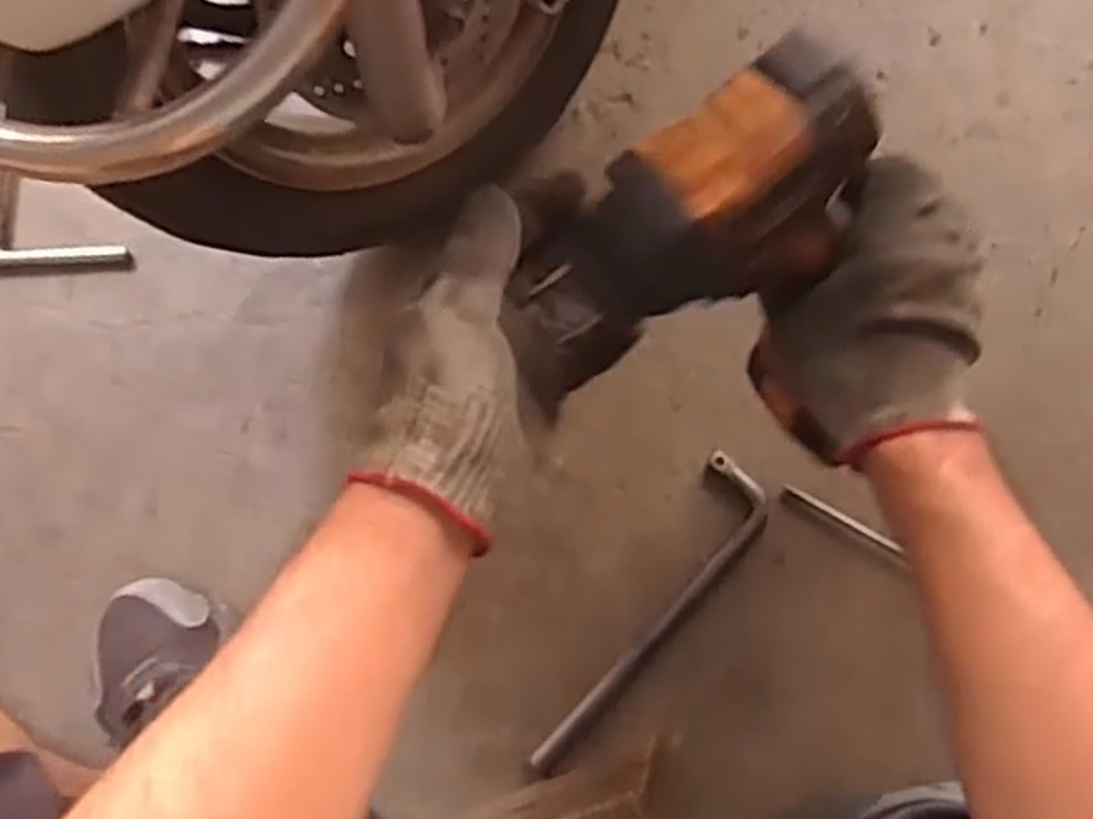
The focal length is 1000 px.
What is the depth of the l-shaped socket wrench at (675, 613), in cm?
68.0
